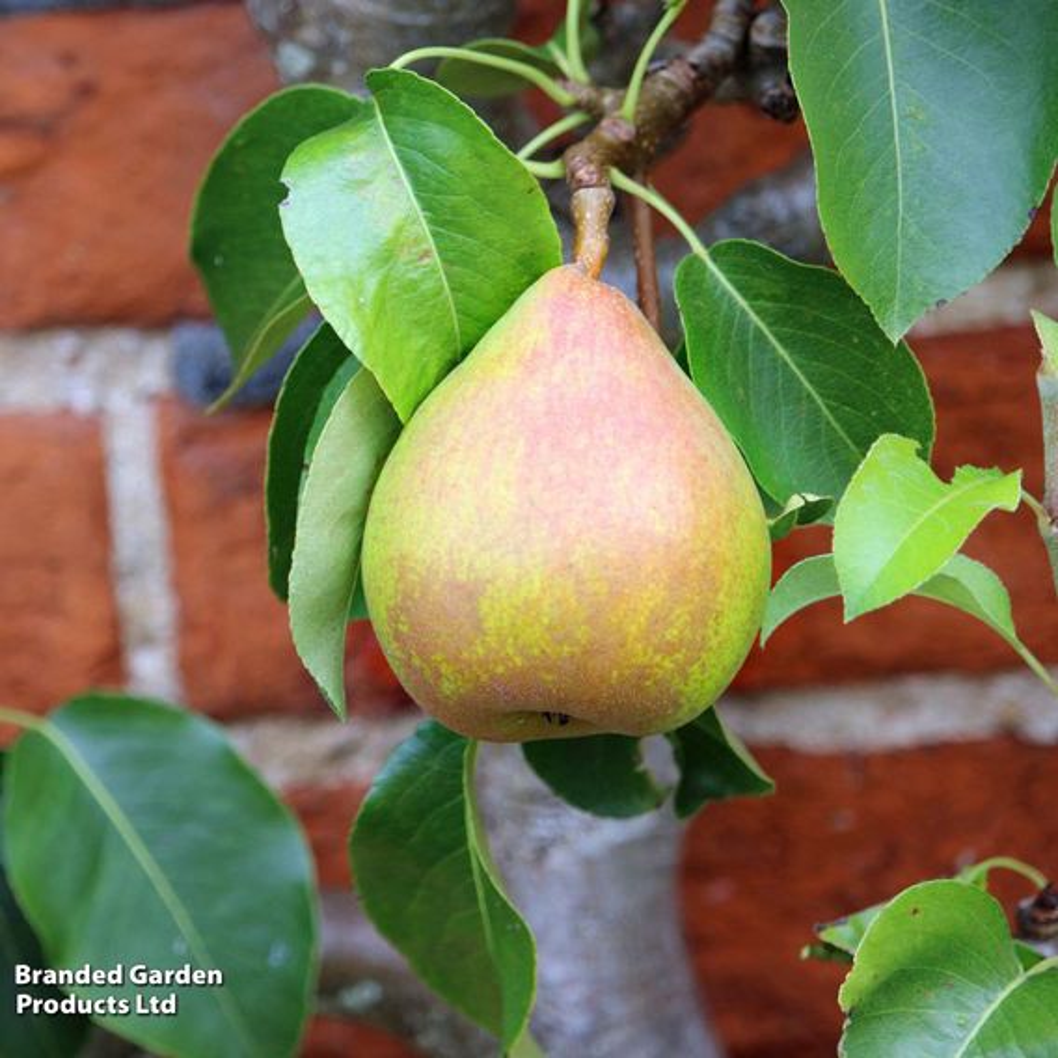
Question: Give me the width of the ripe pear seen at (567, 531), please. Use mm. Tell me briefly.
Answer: Around 76 mm, I'd say.

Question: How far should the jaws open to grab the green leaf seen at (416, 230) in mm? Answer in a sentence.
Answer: I'd say 52 mm.

